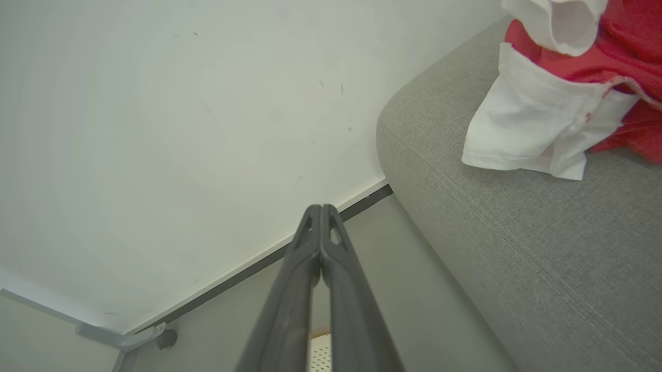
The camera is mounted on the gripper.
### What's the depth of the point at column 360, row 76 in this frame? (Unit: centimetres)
The point at column 360, row 76 sits about 53.3 cm away.

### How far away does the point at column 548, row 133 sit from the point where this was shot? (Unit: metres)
The point at column 548, row 133 sits about 0.164 m away.

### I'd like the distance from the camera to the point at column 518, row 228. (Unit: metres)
Roughly 0.200 m.

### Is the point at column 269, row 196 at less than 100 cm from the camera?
yep

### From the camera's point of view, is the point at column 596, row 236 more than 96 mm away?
yep

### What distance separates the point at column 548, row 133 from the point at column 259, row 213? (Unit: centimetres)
Somewhere around 64.6 cm.

